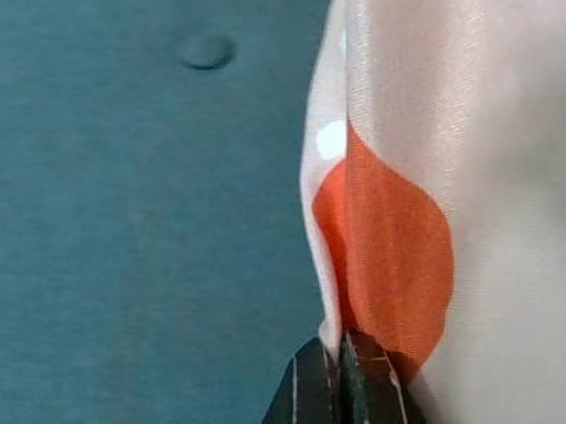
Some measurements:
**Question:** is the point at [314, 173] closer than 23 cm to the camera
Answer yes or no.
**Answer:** Yes

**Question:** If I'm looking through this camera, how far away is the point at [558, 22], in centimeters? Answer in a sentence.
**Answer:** From where the picture was taken, the point at [558, 22] is about 9.4 cm away.

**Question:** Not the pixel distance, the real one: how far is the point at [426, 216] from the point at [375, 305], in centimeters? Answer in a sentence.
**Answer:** The vector from the point at [426, 216] to the point at [375, 305] has a length of 1.8 cm.

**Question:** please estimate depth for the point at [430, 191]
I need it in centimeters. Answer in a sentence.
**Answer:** In this image, the depth of the point at [430, 191] is roughly 10.0 cm.

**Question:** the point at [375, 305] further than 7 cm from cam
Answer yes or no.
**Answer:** Yes

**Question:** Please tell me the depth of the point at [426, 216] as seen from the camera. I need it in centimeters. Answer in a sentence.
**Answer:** From the lens, the point at [426, 216] is about 9.9 cm away.

